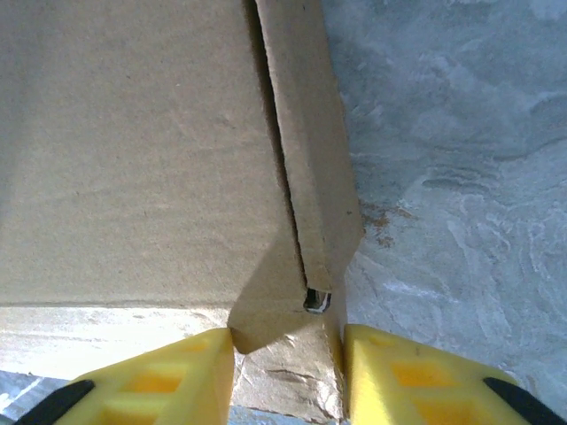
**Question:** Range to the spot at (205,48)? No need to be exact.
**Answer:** 75 mm or so.

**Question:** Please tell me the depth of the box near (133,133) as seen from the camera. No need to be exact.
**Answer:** I'd say 86 mm.

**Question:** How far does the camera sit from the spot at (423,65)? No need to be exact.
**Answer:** It's about 93 mm away.

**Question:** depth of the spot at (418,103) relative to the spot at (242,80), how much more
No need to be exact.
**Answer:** Something like 22 mm.

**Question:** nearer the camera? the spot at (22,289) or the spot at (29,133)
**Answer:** Should be the spot at (29,133).

